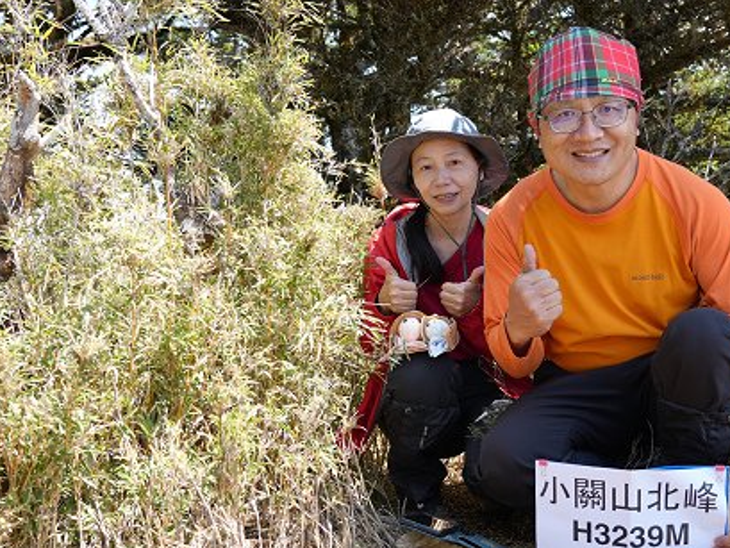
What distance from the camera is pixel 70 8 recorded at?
606 centimetres

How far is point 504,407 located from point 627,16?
2.72 meters

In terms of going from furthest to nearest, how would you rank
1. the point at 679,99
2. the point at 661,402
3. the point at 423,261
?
the point at 679,99
the point at 423,261
the point at 661,402

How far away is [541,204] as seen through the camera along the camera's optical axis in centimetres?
287

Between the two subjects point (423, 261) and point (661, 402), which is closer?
point (661, 402)

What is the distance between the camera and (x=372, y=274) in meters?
3.22

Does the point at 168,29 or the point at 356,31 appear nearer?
the point at 168,29

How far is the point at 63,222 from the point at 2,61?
41.7 inches

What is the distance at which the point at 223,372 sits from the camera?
111 inches

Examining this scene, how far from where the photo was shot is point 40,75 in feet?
11.1

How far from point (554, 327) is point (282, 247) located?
3.00 feet

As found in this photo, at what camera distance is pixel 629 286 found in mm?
2766

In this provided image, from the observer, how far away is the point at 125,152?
3.35 metres

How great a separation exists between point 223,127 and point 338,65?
2.46 meters

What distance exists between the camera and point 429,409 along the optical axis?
2.97 m

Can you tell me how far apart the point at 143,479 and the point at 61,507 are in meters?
0.29

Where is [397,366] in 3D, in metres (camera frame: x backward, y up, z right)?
(-3.00, -0.31, 0.11)

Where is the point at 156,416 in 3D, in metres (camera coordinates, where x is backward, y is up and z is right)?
(-2.86, -0.44, -0.63)

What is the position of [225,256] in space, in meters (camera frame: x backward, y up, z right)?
(-3.09, 0.05, -0.45)

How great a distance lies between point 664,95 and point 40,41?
9.82 ft

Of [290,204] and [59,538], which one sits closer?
[59,538]

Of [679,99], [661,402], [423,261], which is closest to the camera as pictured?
[661,402]

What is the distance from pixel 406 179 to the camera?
11.1ft
